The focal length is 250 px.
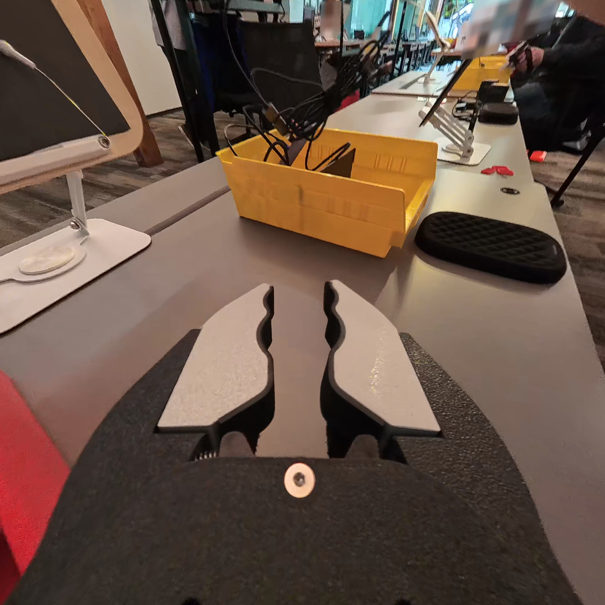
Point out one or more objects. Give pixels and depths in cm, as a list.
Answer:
- yellow bin (314, 209): 35.9 cm

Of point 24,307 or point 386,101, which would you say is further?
point 386,101

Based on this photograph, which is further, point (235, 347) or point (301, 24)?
point (301, 24)

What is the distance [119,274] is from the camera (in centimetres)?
34.2

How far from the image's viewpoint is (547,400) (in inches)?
8.61

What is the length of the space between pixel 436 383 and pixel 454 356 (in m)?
0.209

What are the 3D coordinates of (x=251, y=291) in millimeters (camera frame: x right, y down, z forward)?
(-23, -5, 116)

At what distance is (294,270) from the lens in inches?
13.59

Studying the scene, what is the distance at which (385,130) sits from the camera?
974 mm

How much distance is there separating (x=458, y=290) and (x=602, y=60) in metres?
1.915

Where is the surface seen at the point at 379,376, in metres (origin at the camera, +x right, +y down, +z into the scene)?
(0.023, 0.022, 0.076)

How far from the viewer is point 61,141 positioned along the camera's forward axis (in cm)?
26.5

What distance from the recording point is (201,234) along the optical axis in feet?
1.354

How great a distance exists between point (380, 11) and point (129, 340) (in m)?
7.374

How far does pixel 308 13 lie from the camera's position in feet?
12.314

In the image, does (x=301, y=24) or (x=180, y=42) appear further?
(x=180, y=42)

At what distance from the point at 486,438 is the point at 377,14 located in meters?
7.297

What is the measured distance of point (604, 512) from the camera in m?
0.167
